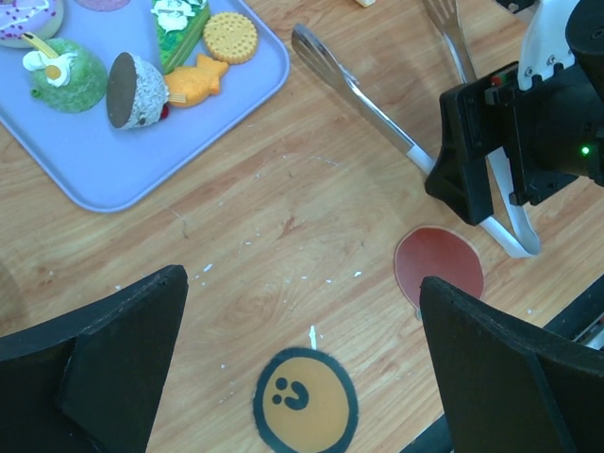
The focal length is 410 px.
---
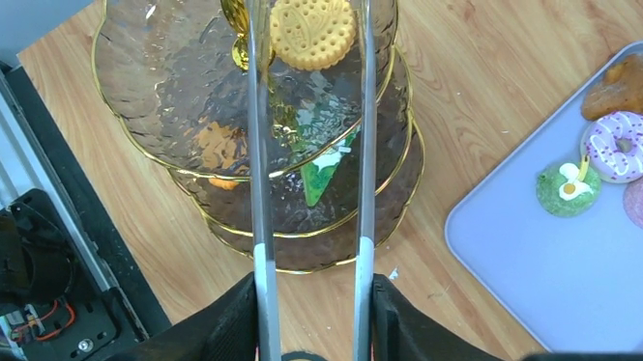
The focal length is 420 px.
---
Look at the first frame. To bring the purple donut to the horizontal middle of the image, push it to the right.
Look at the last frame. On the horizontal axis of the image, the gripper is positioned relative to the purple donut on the left.
